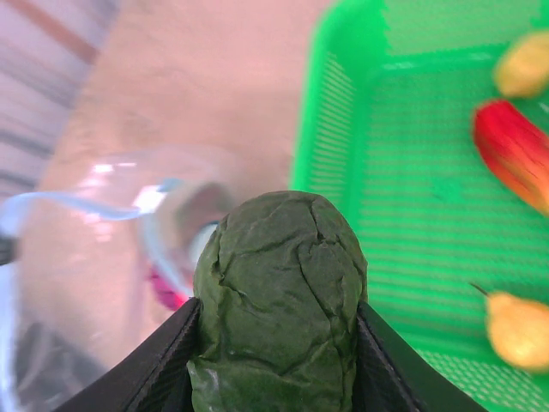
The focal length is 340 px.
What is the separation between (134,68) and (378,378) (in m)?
0.67

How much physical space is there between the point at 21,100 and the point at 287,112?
0.53 m

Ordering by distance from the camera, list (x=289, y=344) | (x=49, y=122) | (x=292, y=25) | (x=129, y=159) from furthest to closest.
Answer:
(x=49, y=122) → (x=129, y=159) → (x=292, y=25) → (x=289, y=344)

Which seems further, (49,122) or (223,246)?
(49,122)

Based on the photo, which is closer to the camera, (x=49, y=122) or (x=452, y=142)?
(x=452, y=142)

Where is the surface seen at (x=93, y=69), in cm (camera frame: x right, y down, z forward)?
(-35.5, -26.7, 66.5)

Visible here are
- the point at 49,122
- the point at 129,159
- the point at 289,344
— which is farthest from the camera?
the point at 49,122

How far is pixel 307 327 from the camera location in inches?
3.12

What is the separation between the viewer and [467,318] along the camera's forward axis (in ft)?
1.01

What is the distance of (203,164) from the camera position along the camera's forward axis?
19.18 inches

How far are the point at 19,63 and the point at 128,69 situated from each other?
0.653ft

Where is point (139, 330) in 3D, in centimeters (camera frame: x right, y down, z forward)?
(-18.2, 17.2, 46.0)

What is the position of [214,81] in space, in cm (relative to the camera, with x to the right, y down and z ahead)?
(-8.9, -18.8, 52.1)

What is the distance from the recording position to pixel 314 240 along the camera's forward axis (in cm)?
9.1

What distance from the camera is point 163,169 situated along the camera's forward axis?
51.7 centimetres

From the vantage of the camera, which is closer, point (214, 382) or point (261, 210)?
point (214, 382)

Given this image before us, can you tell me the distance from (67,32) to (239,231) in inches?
30.70

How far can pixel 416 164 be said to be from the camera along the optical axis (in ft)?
1.19

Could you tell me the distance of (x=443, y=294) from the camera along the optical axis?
323 mm

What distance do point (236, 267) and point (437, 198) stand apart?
1.034 ft

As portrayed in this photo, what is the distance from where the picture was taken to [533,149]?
0.28 m

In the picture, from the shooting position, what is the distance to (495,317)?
0.889ft
